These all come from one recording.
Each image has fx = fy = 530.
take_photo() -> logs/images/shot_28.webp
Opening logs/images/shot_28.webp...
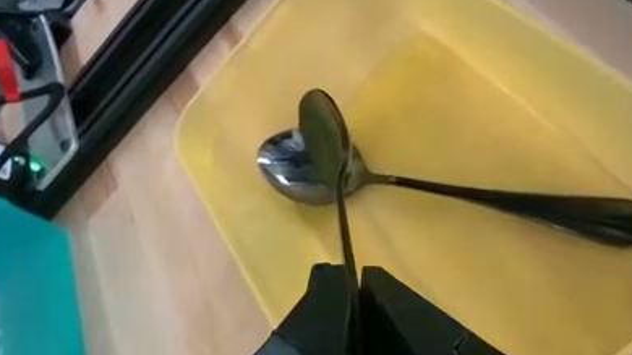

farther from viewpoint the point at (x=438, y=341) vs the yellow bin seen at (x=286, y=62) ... yellow bin seen at (x=286, y=62)
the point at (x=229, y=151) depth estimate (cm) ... 25.7
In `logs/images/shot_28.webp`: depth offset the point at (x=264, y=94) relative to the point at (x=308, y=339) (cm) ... 18.6
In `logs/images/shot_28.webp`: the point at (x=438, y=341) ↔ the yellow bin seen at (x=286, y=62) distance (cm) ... 19.9
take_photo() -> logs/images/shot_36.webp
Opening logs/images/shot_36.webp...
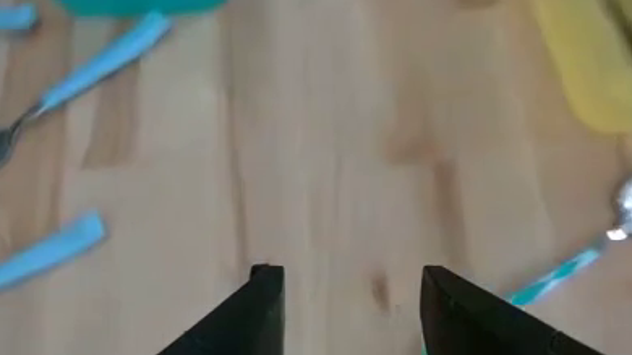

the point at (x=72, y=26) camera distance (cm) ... 33.6
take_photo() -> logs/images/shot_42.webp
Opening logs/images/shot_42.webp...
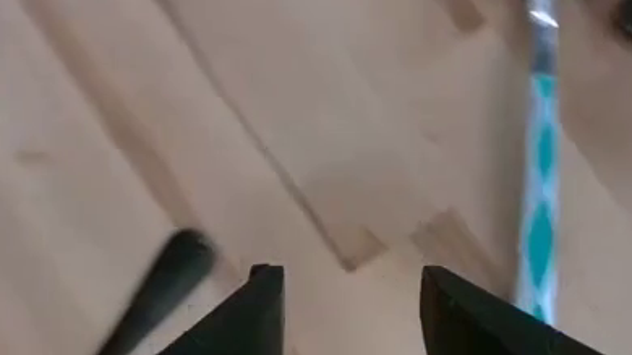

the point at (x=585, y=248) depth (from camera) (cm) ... 17.3
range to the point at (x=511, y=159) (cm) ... 17.6
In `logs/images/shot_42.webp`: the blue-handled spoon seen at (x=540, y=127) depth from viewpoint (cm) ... 16.3
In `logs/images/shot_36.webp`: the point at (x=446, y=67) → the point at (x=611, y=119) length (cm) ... 9.2
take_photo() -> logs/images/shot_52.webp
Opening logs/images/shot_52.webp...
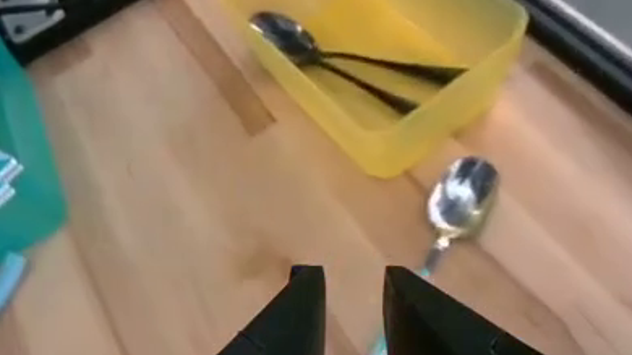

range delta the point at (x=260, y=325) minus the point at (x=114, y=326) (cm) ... -25.1
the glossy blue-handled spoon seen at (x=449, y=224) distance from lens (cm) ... 31.2
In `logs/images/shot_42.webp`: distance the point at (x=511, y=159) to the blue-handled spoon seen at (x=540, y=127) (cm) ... 1.6
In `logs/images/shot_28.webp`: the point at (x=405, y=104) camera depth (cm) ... 25.4
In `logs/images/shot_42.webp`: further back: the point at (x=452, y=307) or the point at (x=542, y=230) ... point at (x=542, y=230)
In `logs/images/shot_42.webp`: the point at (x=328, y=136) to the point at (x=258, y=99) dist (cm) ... 2.8
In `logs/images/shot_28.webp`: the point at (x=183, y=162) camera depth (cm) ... 23.3
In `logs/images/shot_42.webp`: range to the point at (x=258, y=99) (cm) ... 18.8
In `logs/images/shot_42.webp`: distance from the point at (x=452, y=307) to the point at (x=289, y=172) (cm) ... 10.7
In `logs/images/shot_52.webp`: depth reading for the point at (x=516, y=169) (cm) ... 33.4
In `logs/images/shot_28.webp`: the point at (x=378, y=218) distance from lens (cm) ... 24.2
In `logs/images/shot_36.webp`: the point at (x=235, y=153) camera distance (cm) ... 29.9
